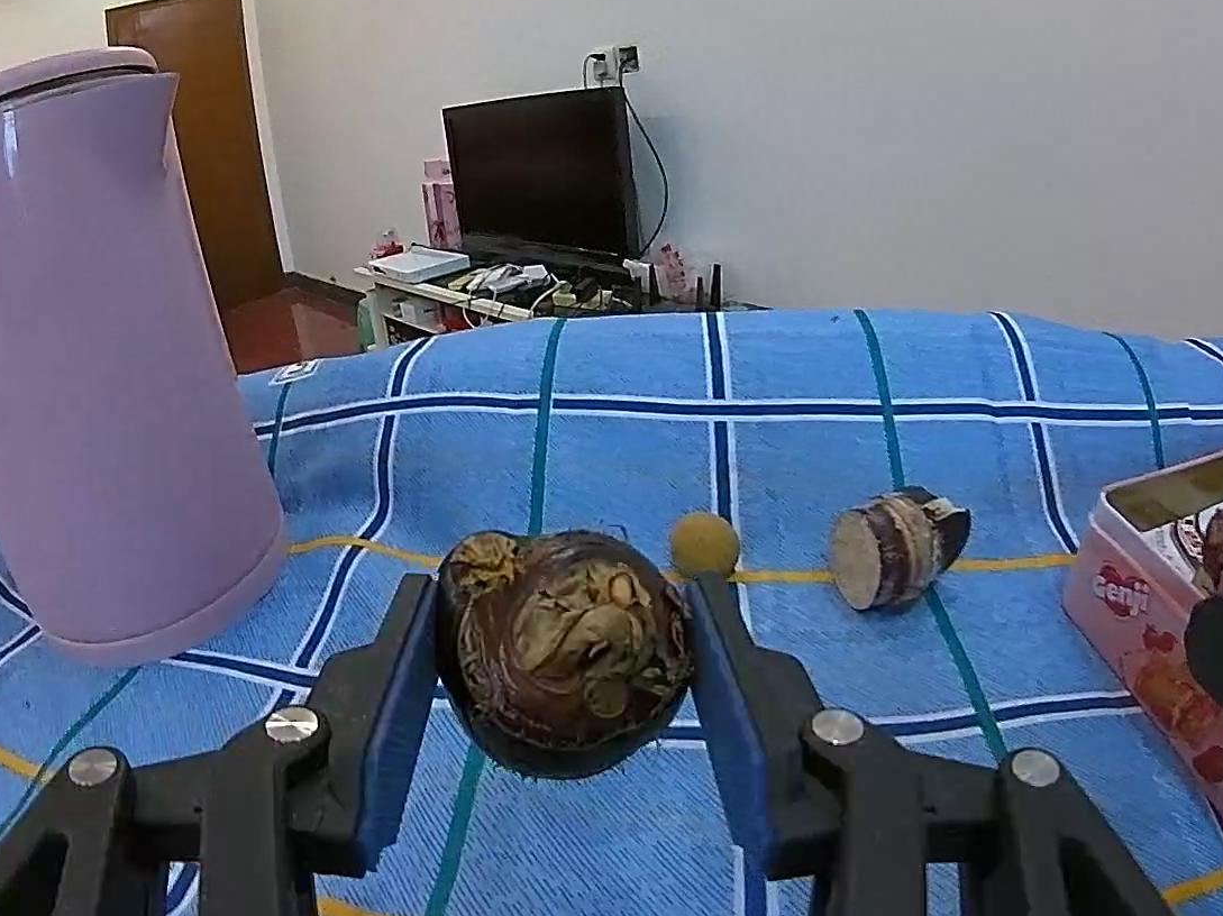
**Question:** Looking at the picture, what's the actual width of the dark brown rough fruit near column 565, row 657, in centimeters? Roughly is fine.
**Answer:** My estimate is 4 cm.

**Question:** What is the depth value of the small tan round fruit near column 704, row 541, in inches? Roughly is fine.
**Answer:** I'd say 10 in.

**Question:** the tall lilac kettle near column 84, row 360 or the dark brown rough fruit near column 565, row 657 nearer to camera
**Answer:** The dark brown rough fruit is nearer the lens.

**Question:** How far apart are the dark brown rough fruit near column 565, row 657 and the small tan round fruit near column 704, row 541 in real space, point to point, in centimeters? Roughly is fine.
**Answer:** My estimate is 16 cm.

